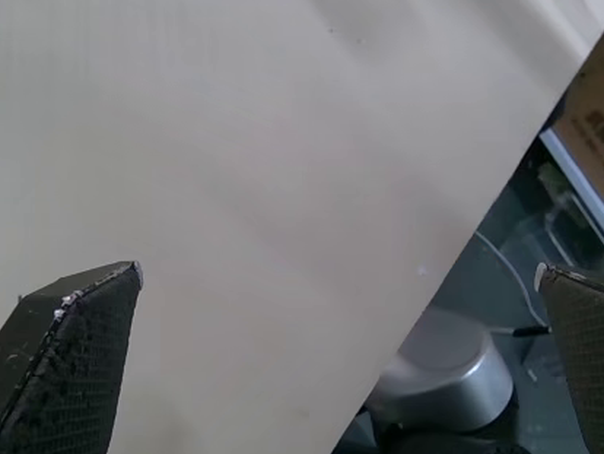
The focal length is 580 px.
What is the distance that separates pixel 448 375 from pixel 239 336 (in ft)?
0.871

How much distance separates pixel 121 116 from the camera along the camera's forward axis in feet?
0.495

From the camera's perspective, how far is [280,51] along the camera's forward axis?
0.204m

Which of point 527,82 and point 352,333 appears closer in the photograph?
point 352,333

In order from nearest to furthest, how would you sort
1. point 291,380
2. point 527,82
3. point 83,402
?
point 83,402 < point 291,380 < point 527,82

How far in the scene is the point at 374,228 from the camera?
19.5cm

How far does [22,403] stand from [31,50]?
112 millimetres

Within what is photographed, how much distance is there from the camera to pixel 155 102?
0.160m

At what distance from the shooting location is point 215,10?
19.1 cm

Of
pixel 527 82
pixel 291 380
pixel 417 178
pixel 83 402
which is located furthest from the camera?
pixel 527 82

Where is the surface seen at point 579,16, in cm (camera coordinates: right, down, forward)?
(20.8, -15.8, 43.5)

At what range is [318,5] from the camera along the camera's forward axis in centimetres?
22.9

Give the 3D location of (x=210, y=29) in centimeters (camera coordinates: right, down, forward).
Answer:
(-3.0, -6.4, 18.6)

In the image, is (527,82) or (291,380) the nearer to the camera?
(291,380)

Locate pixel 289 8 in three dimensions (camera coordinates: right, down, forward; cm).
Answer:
(-0.5, -8.3, 21.7)

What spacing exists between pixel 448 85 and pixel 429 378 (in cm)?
19.8

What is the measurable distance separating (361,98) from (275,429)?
0.131 metres

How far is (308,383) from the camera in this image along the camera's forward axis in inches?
6.01

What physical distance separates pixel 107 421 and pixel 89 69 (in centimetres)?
10.3

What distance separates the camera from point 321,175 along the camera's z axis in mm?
189

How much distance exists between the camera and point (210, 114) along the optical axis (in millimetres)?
171

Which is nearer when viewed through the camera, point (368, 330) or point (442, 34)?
point (368, 330)

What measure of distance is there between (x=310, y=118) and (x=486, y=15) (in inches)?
7.25
